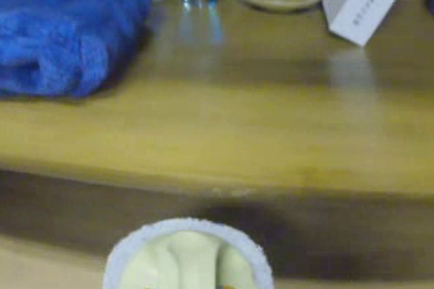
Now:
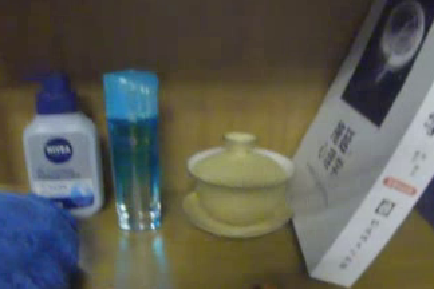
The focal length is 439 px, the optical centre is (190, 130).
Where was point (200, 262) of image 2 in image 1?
[246, 29]
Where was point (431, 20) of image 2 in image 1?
out of view
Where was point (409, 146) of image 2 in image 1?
out of view
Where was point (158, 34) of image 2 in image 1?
out of view
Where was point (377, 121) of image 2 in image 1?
out of view
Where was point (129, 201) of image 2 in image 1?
out of view
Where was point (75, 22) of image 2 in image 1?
out of view
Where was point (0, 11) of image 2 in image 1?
out of view
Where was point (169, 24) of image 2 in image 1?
out of view
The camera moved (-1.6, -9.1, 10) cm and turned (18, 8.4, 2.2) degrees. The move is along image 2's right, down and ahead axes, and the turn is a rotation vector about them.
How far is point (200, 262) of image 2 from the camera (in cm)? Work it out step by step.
In image 1: (246, 29)
Lens distortion: too large to triangulate
Estimated depth ≈ 29.5 cm
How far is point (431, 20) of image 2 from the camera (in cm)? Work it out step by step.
In image 1: out of view, so can't triangulate
Estimated depth ≈ 23.5 cm
